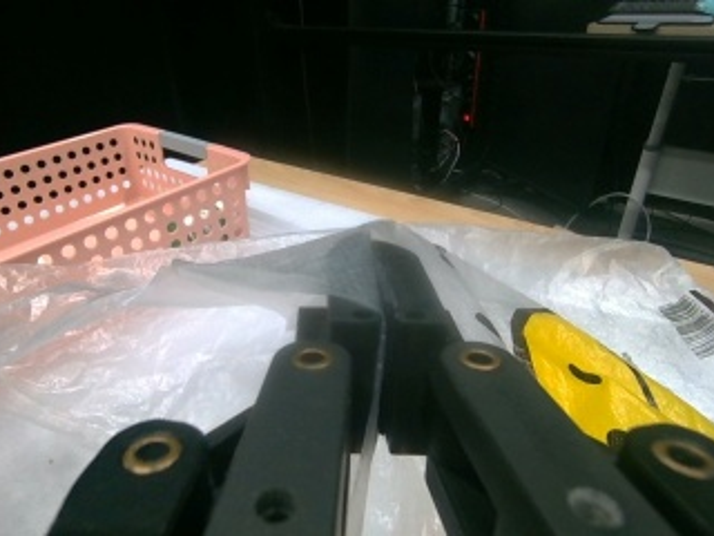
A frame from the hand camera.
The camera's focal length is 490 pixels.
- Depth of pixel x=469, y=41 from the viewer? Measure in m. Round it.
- Roughly 0.99 m.
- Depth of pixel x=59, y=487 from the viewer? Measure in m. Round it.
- Roughly 0.23 m.
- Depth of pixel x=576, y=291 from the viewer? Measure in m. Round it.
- Roughly 0.31 m.
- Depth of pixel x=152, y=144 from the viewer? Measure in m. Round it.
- Roughly 0.48 m.
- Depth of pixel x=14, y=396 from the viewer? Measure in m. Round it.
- Roughly 0.28 m.
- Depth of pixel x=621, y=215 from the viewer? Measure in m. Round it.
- Roughly 1.54 m.
